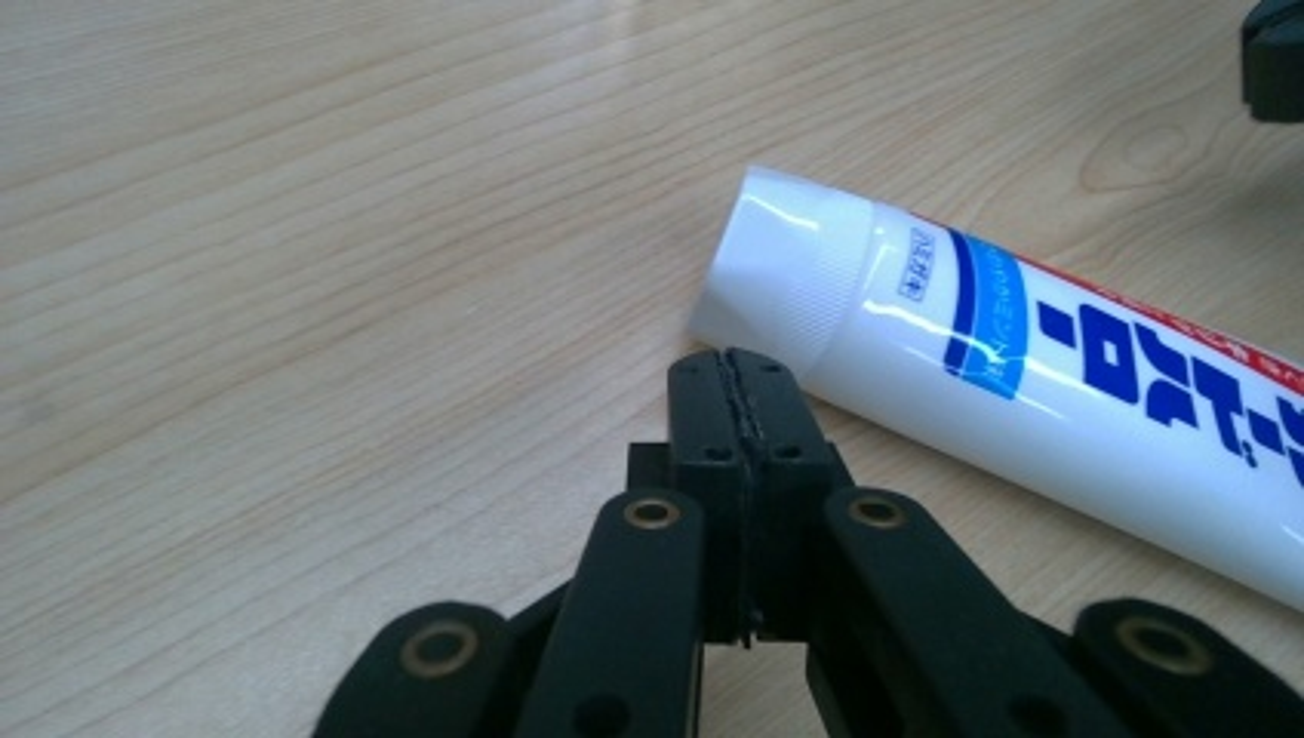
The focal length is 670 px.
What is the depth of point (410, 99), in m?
0.174
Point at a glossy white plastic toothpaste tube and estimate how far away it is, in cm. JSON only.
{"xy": [1105, 404], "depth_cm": 11.6}
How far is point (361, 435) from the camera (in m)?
0.134
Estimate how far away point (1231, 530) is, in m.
0.119
